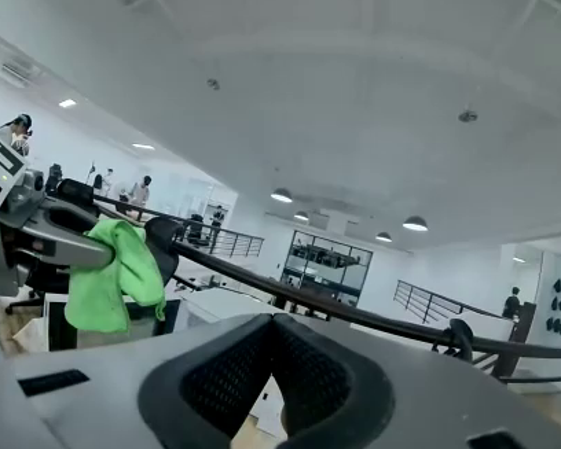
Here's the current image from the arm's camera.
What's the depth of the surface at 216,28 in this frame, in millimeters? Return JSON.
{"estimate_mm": 2100}
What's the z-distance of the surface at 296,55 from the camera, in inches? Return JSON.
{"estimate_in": 94}
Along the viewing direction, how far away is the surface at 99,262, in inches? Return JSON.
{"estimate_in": 8}
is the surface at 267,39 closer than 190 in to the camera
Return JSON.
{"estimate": true}
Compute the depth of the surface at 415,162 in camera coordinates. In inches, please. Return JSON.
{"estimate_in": 151}
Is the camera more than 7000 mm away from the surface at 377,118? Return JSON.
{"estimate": false}
